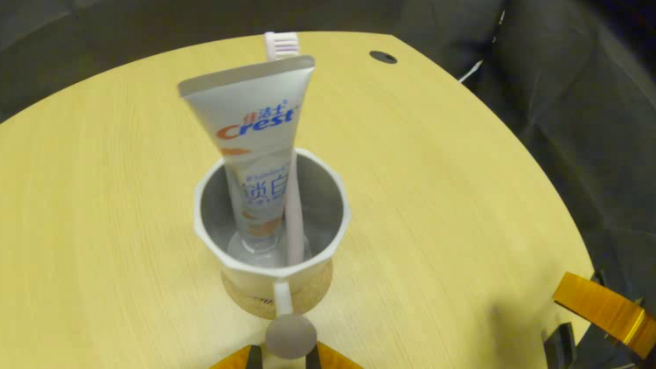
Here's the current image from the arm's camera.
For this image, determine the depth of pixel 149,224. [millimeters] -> 205 millimeters or so.
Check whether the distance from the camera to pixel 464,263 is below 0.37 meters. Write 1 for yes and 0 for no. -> 1
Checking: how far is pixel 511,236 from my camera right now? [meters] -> About 0.29 meters from the camera.
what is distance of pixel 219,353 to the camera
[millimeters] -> Depth: 155 millimeters.
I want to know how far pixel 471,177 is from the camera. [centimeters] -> 33 centimeters from the camera.
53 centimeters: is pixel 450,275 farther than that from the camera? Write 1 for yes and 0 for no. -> 0
